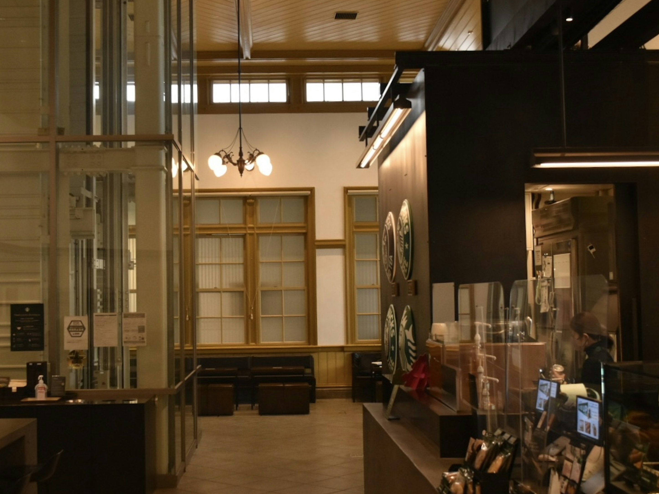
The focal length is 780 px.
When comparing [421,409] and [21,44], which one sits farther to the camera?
[21,44]

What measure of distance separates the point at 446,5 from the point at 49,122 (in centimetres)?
612

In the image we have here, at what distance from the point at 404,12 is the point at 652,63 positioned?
5.77 meters

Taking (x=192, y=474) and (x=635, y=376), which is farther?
(x=192, y=474)

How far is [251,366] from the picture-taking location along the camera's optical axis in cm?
1307

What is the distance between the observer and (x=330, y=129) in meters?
13.7

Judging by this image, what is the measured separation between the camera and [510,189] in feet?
19.1

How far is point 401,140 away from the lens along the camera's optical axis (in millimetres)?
6924

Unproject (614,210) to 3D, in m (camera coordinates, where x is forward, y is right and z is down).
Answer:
(6.09, 2.18, -0.28)

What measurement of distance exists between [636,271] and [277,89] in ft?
29.5

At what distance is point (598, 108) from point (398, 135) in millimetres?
1790

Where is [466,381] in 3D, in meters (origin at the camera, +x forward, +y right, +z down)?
(3.92, 0.68, 0.67)

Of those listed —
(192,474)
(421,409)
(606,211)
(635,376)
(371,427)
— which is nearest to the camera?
(635,376)

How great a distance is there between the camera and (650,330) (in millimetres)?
5818

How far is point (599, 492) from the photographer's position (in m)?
2.69

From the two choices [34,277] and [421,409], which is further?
[34,277]

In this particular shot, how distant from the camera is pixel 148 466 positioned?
6.79 meters

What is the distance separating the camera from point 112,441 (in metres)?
6.63

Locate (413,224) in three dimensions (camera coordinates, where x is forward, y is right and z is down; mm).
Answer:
(6323, 675, -181)

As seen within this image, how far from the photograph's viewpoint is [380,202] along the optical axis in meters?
8.44

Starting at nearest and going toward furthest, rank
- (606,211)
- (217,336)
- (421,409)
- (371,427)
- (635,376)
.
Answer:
(635,376), (421,409), (371,427), (606,211), (217,336)

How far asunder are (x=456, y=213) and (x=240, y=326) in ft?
27.4

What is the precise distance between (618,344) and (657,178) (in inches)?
50.2
